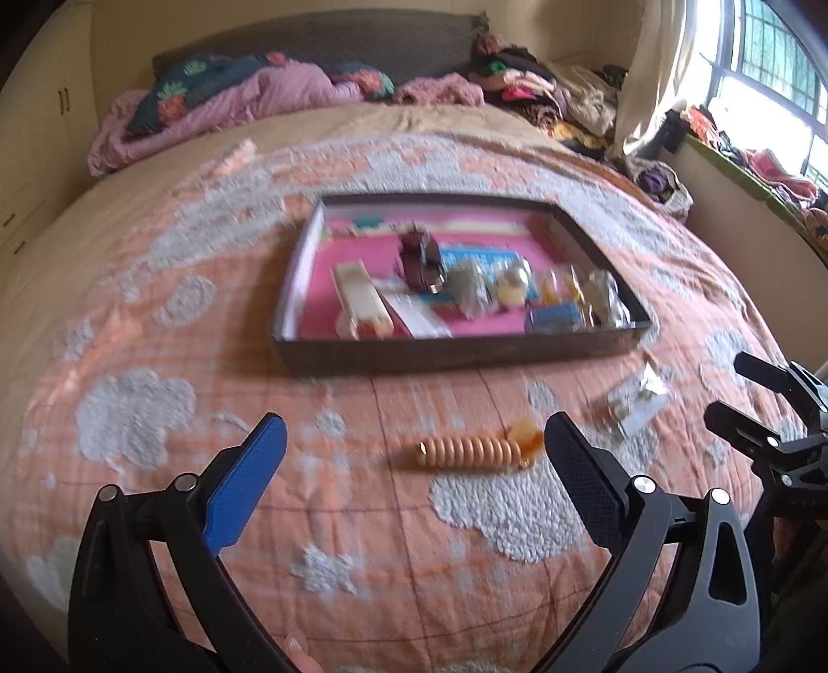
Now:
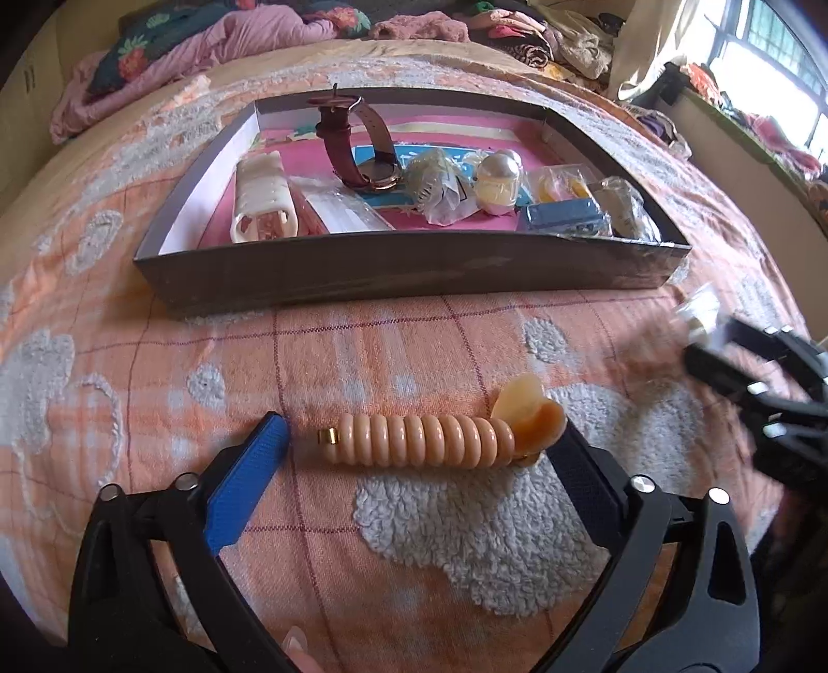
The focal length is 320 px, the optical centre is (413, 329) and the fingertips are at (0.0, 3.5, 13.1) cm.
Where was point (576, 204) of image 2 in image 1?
[562, 308]
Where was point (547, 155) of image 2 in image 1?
[551, 245]
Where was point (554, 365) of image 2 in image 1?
[545, 411]
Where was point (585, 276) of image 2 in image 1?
[571, 352]
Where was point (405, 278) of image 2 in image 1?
[456, 360]
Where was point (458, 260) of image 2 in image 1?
[487, 349]
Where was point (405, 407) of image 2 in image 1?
[458, 434]
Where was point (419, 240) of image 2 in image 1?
[465, 341]
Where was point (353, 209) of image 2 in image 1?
[419, 311]
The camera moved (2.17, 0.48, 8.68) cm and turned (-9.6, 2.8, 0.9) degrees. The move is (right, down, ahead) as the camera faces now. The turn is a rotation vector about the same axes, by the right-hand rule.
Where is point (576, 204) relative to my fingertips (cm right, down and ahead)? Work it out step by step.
Match in image 1: (562, 308)
Lens distortion: too large to triangulate
Estimated depth: about 13.2 cm
Right of the camera: about 7.9 cm
Down from the camera: about -6.1 cm
From the fingertips = (right, down, depth) - fingertips = (7.9, -6.1, 13.2) - (0.0, 3.5, 13.1) = (7.9, -9.6, 0.1) cm
Between the fingers? no
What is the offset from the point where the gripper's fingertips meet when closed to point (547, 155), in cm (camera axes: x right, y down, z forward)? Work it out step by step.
Match in image 1: (551, 245)
Lens distortion: too large to triangulate
Estimated depth: about 25.1 cm
Right of the camera: about 12.7 cm
Down from the camera: about -16.5 cm
From the fingertips = (right, down, depth) - fingertips = (12.7, -16.5, 25.1) - (0.0, 3.5, 13.1) = (12.7, -20.0, 12.0) cm
Between the fingers? no
